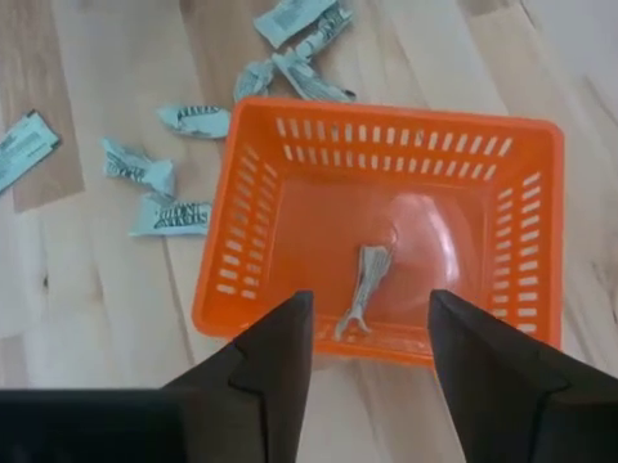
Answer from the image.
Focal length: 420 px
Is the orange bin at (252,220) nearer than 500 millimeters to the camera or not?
Yep.

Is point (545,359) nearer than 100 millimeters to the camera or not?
Yep.

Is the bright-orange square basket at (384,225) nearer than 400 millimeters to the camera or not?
Yep.

